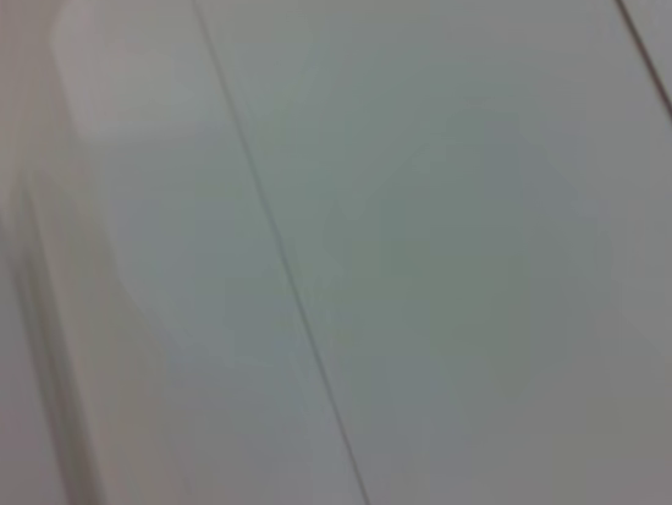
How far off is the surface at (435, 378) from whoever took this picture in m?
0.513

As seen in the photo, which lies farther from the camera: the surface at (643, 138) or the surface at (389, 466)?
surface at (389, 466)

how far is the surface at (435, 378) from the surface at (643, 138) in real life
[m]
0.217

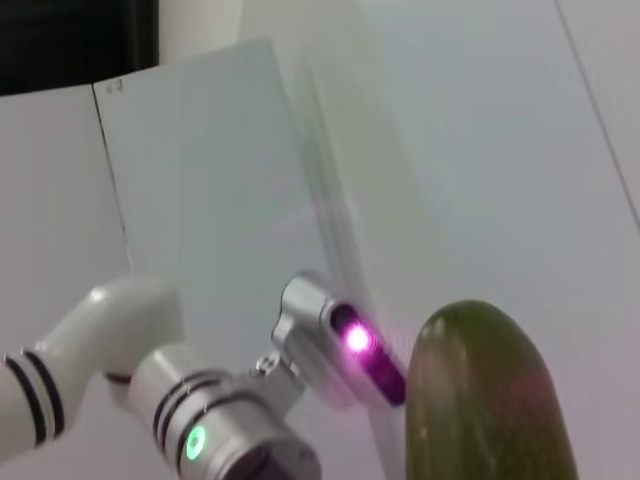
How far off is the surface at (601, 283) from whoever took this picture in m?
0.596

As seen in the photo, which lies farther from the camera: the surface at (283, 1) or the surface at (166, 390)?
surface at (283, 1)

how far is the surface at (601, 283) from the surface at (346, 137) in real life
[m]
0.543

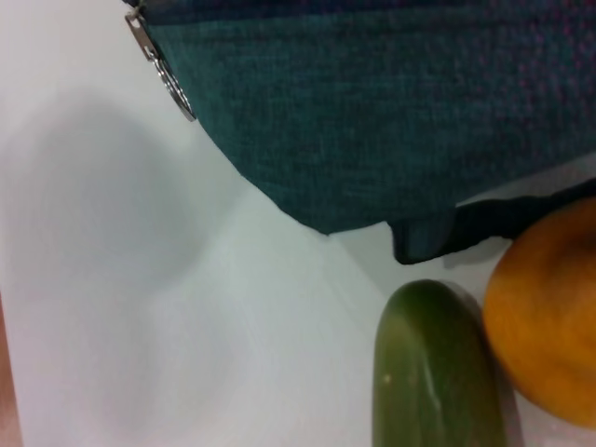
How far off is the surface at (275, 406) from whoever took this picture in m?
0.236

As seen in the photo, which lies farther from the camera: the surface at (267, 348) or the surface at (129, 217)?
surface at (129, 217)

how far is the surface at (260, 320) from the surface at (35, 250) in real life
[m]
0.132

